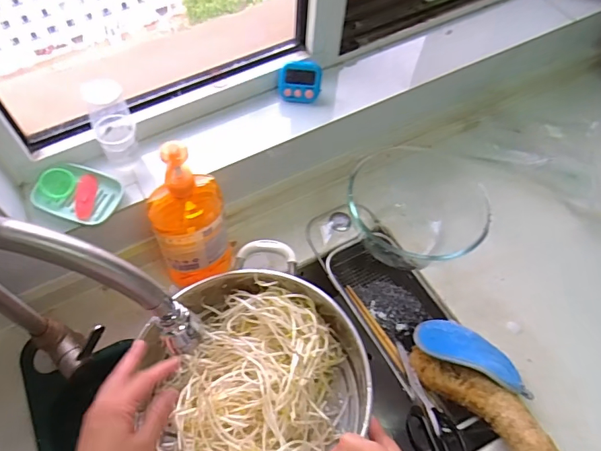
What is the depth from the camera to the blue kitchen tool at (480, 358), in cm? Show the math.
Edges: (414, 342), (533, 395)
Physical size across the line of sight ≈ 18.3 cm
Apparent size = √((533 − 414)² + (395 − 342)²) = 130 px
Focal length ≈ 440 px
Depth = focal length × physical size ÷ apparent size = 440 × 18.3 ÷ 130 = 61.9 cm
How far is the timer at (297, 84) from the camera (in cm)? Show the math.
Edges: (277, 81), (321, 81)
Physical size across the line of sight ≈ 6.9 cm
Apparent size = 321 − 277 = 44 px
Depth = focal length × physical size ÷ apparent size = 440 × 6.9 ÷ 44 = 69.0 cm
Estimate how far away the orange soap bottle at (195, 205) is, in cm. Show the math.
Edges: (165, 142), (210, 276)
Physical size across the line of sight ≈ 19.6 cm
Apparent size = √((210 − 165)² + (276 − 142)²) = 141 px
Depth = focal length × physical size ÷ apparent size = 440 × 19.6 ÷ 141 = 61.2 cm
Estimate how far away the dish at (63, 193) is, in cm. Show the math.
Edges: (36, 179), (117, 207)
Physical size across the line of sight ≈ 12.3 cm
Apparent size = √((117 − 36)² + (207 − 179)²) = 86 px
Depth = focal length × physical size ÷ apparent size = 440 × 12.3 ÷ 86 = 62.9 cm
